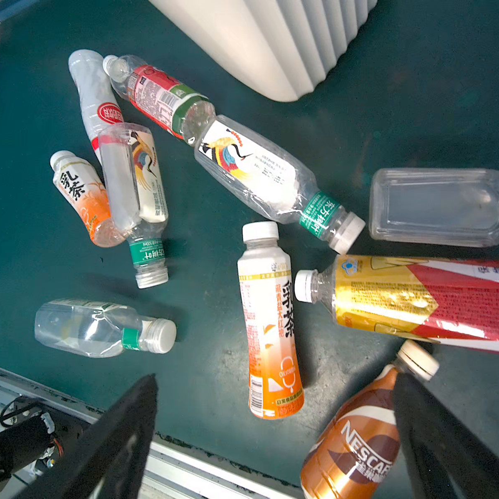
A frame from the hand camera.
1. If the robot pushed the brown Nescafe bottle at pixel (352,456) sideways toward the white-capped orange bottle at pixel (263,265), would it push to the right or left, as seen by the camera?
left
2. Would pulling the brown Nescafe bottle at pixel (352,456) toward the white-capped orange bottle at pixel (263,265) mean dragging it to the right in the image?
no
